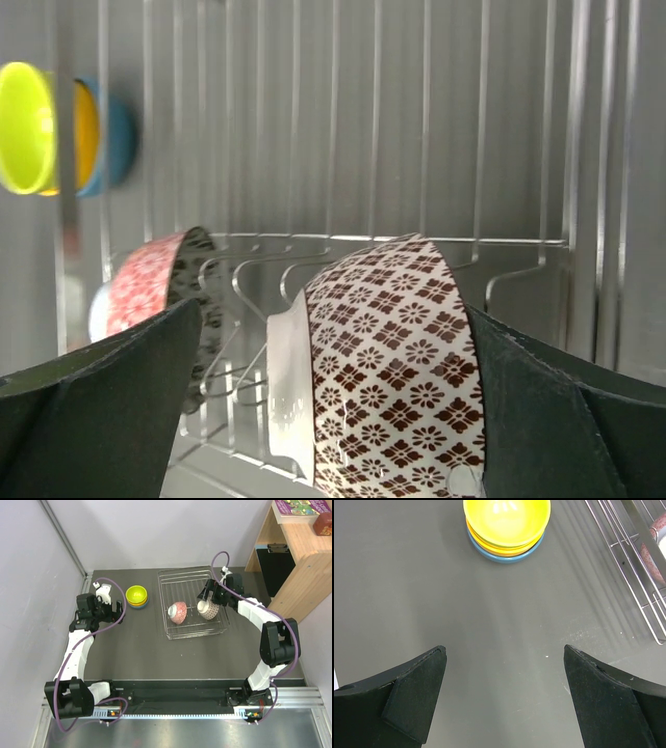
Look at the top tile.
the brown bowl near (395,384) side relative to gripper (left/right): right
